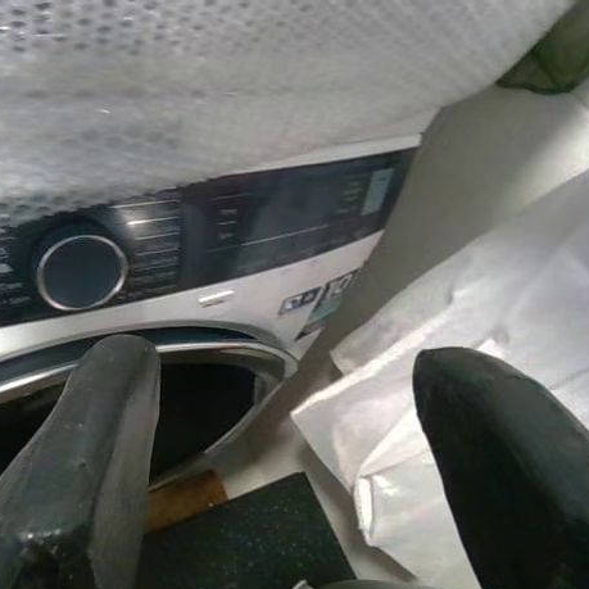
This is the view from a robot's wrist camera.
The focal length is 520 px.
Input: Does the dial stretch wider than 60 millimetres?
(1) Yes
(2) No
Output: (2)
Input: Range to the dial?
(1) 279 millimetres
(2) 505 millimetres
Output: (1)
